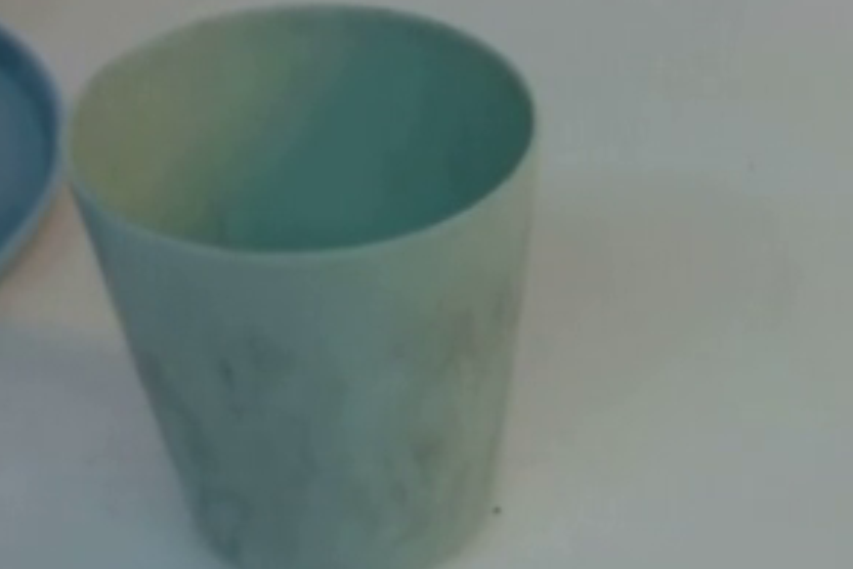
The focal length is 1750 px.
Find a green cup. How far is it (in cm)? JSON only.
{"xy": [306, 177], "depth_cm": 33.6}
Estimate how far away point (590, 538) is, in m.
0.341
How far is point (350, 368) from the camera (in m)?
0.285
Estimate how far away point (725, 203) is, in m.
0.430
